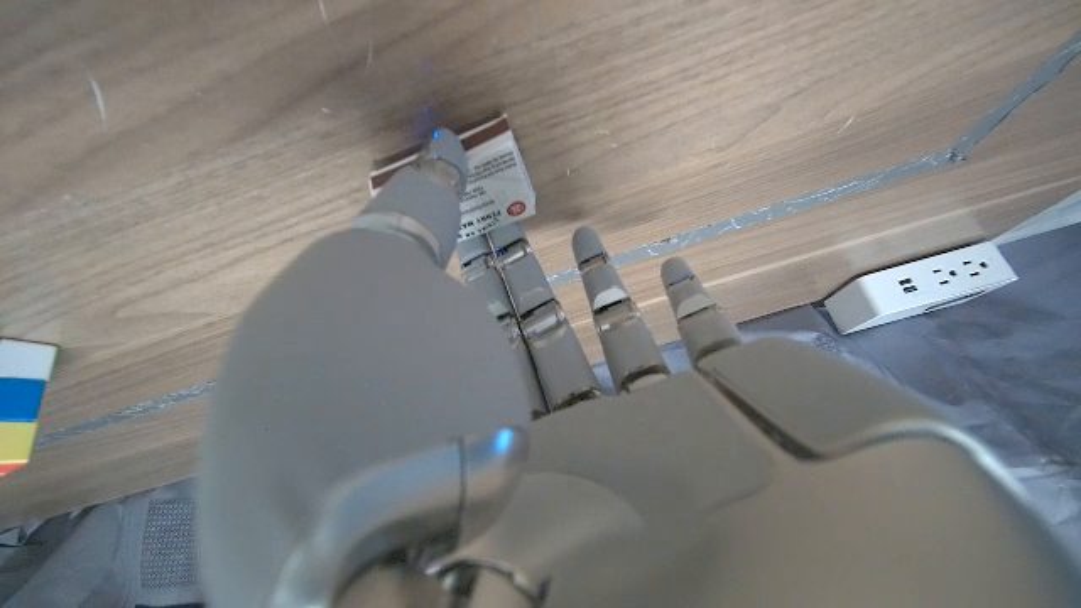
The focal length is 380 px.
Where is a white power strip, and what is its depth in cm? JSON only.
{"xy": [928, 282], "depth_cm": 39.2}
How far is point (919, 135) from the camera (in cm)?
20.2
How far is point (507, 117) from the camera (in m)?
0.133
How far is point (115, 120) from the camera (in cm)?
10.6
